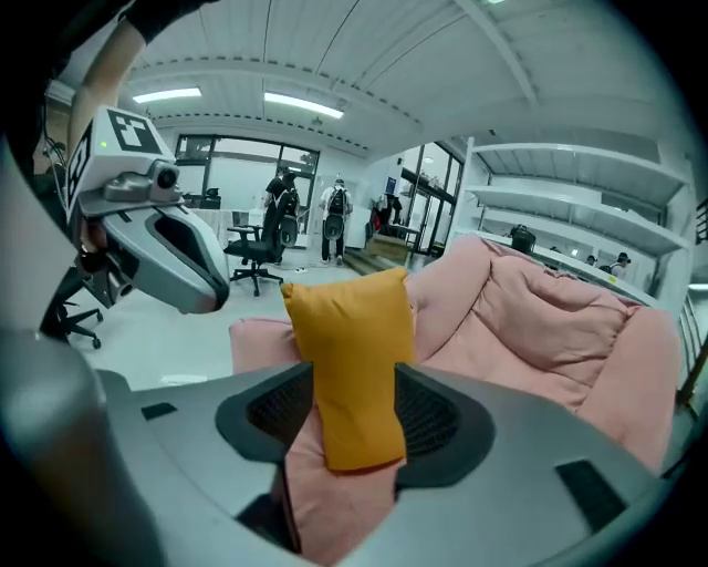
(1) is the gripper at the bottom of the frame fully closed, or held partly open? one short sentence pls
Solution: It's held partly open, with a gap between the jaws.
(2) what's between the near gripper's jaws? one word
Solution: Pillow
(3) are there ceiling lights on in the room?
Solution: Yes, they're on.
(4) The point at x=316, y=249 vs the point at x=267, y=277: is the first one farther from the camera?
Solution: yes
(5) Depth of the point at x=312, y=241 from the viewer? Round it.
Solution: 3.9 m
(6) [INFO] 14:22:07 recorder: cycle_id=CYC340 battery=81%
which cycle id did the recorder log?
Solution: Cycle id CYC340
